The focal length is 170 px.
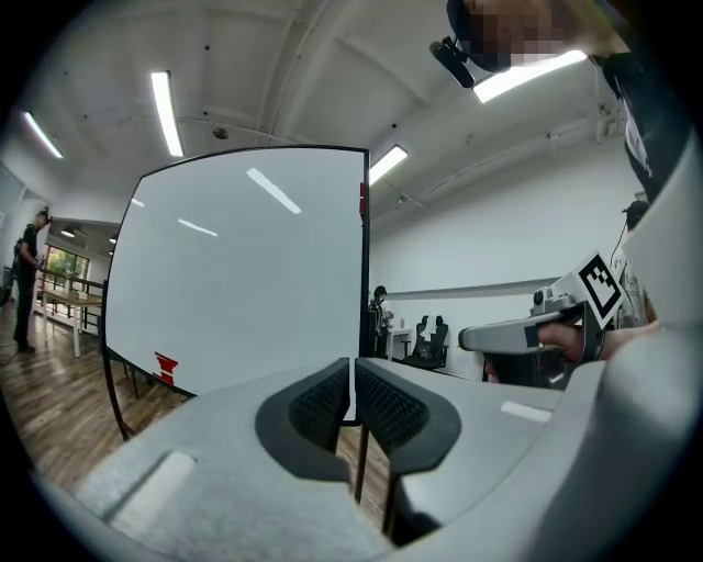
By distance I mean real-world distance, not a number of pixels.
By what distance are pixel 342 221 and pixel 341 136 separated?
252.0 centimetres

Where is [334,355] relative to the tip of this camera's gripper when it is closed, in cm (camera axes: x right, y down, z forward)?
(-5.3, 15.2, 30.3)

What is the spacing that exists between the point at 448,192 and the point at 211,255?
354.7 cm

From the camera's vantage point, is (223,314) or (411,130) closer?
(223,314)

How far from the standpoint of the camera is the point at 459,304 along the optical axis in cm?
244.2

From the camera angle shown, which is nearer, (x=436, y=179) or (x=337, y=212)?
(x=337, y=212)

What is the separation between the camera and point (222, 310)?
0.401 meters

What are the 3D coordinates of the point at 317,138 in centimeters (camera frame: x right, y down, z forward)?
(-51.4, -214.0, 208.0)

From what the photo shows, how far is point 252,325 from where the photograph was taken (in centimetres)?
40.5

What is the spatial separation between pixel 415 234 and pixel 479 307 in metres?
1.893

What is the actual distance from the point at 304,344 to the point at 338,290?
0.171 m

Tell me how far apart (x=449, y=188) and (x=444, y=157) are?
2.084 feet

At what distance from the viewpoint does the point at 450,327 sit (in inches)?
98.00

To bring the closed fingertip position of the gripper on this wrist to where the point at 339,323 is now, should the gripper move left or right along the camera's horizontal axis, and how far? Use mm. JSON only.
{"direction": "left", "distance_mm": 38}

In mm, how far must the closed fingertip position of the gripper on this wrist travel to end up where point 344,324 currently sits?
329

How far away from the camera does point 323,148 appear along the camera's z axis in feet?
1.710

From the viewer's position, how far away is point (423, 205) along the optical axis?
3.062 metres

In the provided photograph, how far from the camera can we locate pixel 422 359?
2.222 m

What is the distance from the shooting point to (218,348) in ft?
1.251

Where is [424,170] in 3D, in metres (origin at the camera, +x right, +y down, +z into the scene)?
(1.260, -1.851, 2.429)

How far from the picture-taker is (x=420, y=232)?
3218 mm

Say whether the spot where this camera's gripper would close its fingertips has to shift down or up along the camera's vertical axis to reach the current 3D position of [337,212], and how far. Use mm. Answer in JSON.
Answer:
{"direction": "up", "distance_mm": 252}

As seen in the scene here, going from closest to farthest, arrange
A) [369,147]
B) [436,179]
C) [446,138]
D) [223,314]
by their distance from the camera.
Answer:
[223,314] → [446,138] → [369,147] → [436,179]

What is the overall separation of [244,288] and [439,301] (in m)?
3.020

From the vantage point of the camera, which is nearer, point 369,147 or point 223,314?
point 223,314

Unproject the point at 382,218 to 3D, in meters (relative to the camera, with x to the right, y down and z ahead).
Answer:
(0.782, -1.470, 3.960)

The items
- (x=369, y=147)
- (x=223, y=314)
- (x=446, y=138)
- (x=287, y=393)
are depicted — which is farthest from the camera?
(x=369, y=147)
